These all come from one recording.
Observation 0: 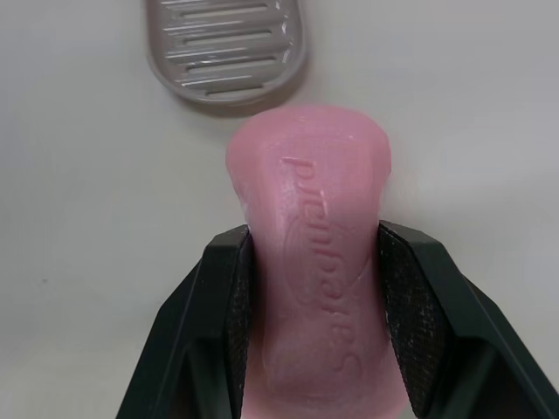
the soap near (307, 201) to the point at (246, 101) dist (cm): 5.9
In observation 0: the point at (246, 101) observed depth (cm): 12.5
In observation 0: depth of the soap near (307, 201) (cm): 8.3
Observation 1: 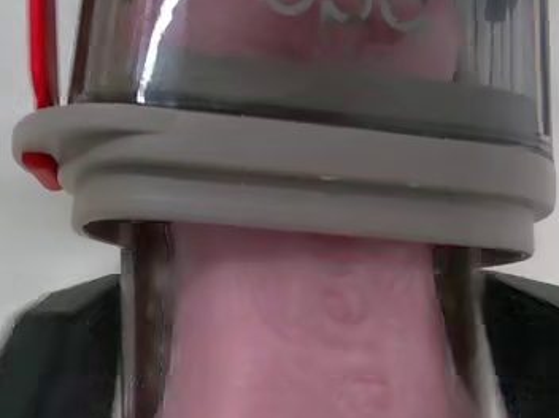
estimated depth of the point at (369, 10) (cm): 7.7
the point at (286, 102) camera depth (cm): 7.4
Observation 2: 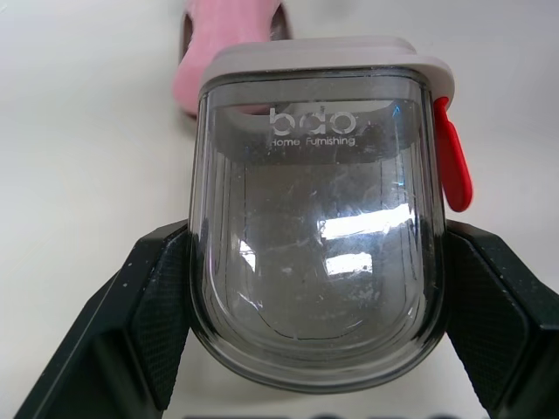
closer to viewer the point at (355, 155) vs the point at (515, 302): point at (515, 302)
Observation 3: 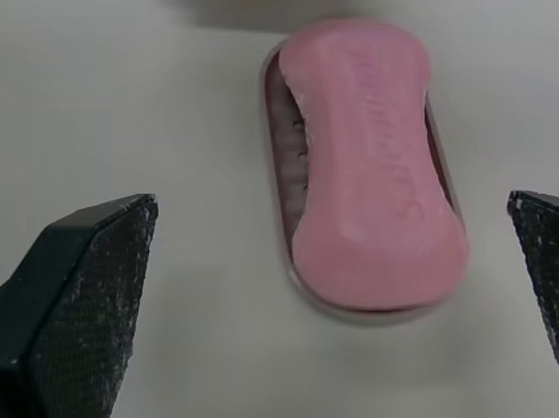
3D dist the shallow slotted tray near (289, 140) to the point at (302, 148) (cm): 0.6
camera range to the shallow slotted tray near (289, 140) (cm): 17.8
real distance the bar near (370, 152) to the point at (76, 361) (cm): 10.2
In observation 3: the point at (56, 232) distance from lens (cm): 7.3
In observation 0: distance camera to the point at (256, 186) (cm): 8.9
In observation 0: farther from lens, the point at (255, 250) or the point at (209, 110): point at (209, 110)
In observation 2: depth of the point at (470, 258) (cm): 7.7
